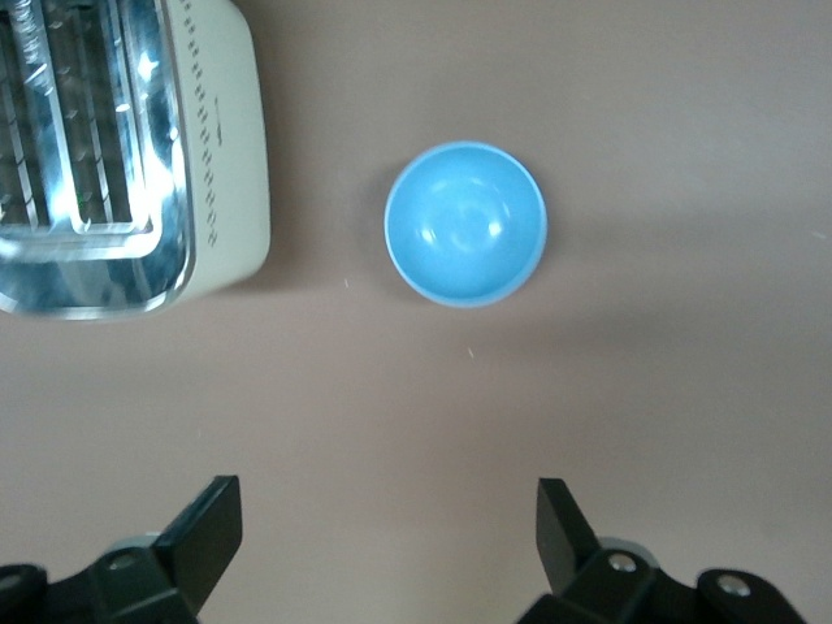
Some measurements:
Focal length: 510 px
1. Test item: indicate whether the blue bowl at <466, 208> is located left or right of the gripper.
Right, that's it.
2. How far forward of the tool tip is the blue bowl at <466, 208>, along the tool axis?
Around 304 mm forward.
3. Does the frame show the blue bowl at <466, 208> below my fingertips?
No.
